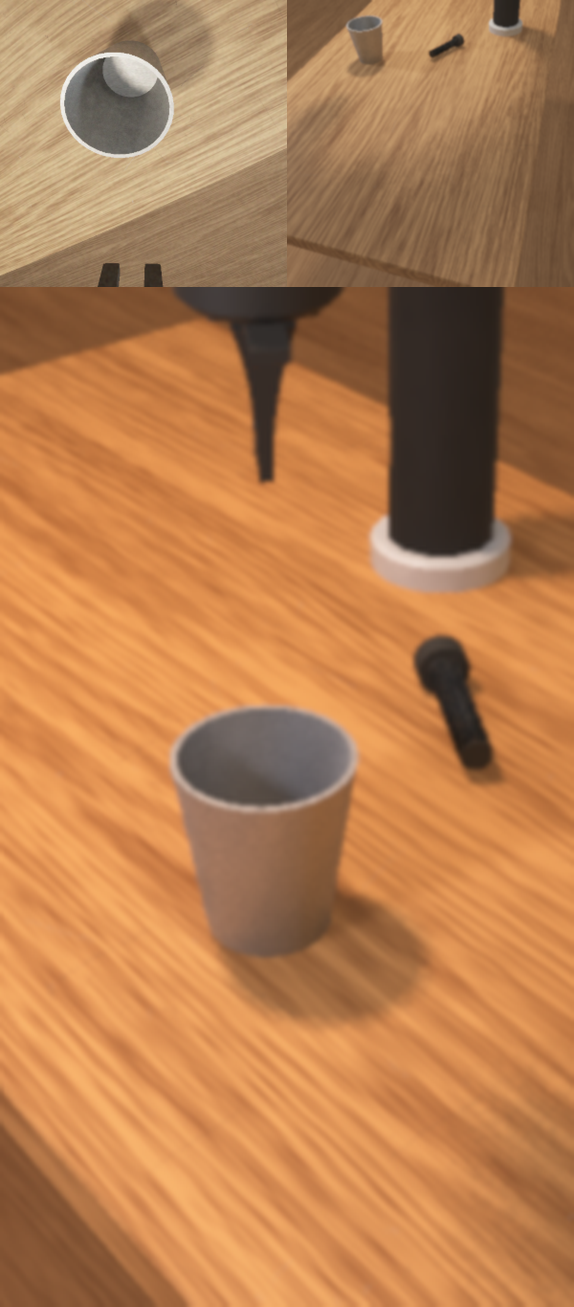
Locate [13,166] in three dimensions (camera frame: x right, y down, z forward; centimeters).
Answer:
(-15.7, 2.6, 41.8)

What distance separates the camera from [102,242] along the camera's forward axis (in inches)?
60.35

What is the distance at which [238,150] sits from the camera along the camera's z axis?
0.384m

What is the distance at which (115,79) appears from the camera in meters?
0.353

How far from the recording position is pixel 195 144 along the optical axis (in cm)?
38.5

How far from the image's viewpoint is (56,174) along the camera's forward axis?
0.419 metres

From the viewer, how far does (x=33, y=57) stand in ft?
1.154

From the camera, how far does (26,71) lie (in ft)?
1.178

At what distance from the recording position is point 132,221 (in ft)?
4.789

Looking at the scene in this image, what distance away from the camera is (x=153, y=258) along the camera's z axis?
155.8cm
